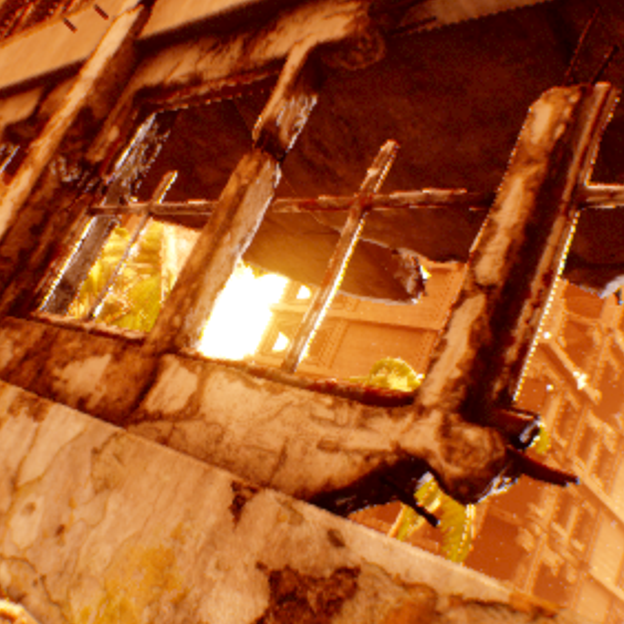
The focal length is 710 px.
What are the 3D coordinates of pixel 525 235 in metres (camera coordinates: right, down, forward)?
(0.61, -0.22, 2.11)

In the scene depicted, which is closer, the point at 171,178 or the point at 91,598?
the point at 91,598

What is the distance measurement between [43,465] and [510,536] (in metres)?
33.0

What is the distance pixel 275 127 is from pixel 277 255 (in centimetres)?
440

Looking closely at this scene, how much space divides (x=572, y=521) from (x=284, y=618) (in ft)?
110

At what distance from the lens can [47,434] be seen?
281 centimetres

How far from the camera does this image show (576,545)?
32358mm

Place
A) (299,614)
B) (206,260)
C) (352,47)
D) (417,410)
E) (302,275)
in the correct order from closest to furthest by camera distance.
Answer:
(299,614) < (417,410) < (206,260) < (352,47) < (302,275)

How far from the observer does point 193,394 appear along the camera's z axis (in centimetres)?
255

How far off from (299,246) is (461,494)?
5.51 m

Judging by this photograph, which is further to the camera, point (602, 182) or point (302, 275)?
point (302, 275)

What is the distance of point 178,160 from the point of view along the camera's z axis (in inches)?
262

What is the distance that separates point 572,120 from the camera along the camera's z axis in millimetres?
2259

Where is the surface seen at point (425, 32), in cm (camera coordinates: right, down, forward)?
(58, -146, 377)

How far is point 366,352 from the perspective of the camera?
33374 mm

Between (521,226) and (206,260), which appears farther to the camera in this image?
(206,260)

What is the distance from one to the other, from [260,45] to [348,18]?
0.63 metres

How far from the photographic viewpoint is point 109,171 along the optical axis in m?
4.23

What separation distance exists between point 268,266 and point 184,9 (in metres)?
3.99

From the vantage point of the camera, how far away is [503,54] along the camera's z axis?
370cm

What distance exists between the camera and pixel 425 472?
6.54 feet

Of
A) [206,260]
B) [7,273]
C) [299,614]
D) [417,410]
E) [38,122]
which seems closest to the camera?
[299,614]

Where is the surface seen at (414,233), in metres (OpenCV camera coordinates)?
(0.76, -0.60, 5.47)
